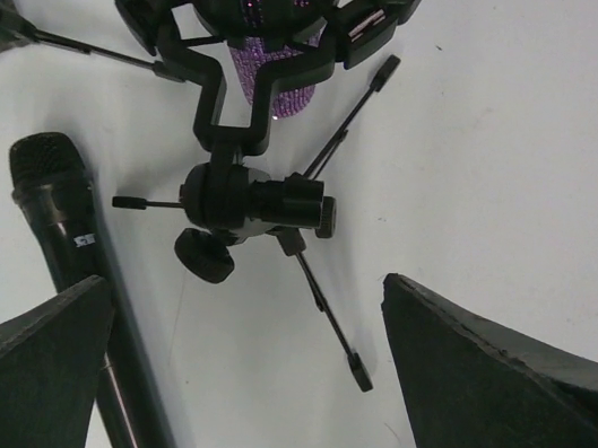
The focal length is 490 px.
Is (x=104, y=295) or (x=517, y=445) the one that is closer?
(x=517, y=445)

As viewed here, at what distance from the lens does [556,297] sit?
0.977 ft

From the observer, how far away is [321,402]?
30.5cm

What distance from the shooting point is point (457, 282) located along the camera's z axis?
0.989 ft

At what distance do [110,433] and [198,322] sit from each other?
0.286ft

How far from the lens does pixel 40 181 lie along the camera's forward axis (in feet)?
0.894

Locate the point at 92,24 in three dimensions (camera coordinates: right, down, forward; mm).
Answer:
(-142, -137, 320)

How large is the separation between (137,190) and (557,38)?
27.3 centimetres

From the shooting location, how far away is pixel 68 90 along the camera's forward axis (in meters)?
0.320

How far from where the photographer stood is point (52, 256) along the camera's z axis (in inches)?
11.14

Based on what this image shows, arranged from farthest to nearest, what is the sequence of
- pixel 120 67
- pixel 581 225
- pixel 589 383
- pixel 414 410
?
pixel 120 67
pixel 581 225
pixel 414 410
pixel 589 383

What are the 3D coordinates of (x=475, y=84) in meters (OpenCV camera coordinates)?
(0.104, -0.084, 0.303)

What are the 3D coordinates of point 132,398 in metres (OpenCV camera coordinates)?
(-0.102, 0.107, 0.286)

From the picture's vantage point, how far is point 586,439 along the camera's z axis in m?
0.064

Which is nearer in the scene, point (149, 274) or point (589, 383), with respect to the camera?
point (589, 383)

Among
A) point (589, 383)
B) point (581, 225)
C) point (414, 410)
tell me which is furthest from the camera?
point (581, 225)

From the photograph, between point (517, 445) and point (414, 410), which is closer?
point (517, 445)

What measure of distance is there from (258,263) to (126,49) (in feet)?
0.557

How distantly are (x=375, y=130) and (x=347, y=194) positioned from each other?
0.141 feet

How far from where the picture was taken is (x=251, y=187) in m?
0.122

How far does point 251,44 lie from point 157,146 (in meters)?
0.173

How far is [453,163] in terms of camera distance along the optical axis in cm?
30.3

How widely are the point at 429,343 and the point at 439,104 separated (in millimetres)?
220
